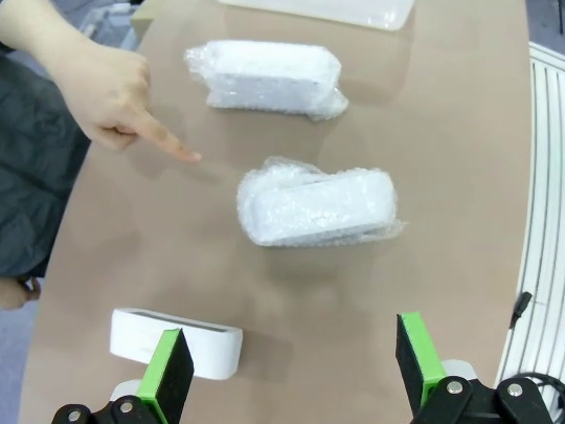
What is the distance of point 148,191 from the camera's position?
0.468 meters

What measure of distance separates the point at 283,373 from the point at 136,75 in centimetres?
34.0

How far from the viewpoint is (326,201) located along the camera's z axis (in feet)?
1.183

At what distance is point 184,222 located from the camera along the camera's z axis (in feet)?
1.487

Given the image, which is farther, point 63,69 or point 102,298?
point 102,298

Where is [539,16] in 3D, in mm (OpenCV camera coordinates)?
(1354, -1055, 1499)

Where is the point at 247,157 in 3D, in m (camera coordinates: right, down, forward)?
(-0.043, -0.067, 0.466)

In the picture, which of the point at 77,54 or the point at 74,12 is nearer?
the point at 77,54

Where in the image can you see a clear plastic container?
(306, 3)

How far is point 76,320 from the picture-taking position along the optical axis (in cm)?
43.5

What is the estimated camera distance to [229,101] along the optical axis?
458mm

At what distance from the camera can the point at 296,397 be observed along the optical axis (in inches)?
15.35

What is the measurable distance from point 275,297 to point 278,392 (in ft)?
0.355

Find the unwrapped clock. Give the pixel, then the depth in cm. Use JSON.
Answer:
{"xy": [219, 354], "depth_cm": 34.5}

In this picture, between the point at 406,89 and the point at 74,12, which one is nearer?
the point at 406,89

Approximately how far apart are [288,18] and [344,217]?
0.336 metres

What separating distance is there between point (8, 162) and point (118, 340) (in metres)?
0.332

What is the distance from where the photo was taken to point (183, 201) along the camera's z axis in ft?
1.509

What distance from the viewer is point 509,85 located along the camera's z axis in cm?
45.8
